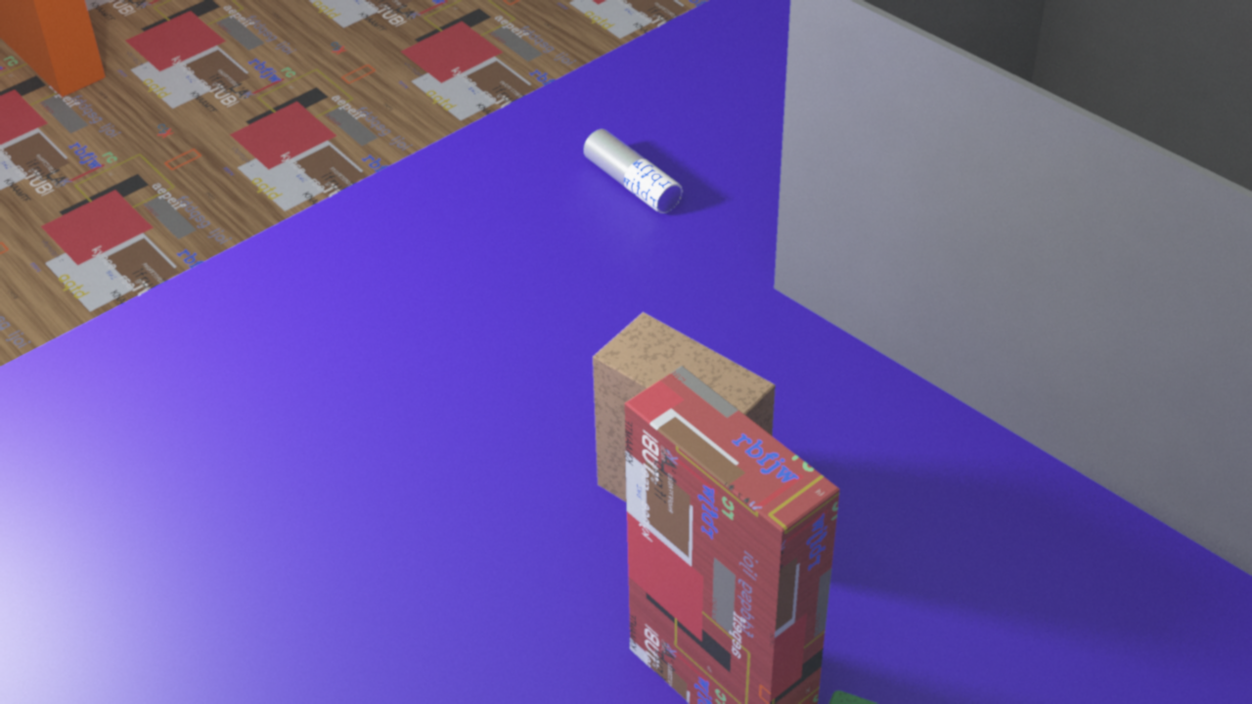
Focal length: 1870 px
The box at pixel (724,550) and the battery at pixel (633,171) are 41 cm apart.
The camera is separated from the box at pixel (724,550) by 79 cm.
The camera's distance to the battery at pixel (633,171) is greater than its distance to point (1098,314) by 22 cm.
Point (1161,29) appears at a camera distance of 113 cm.
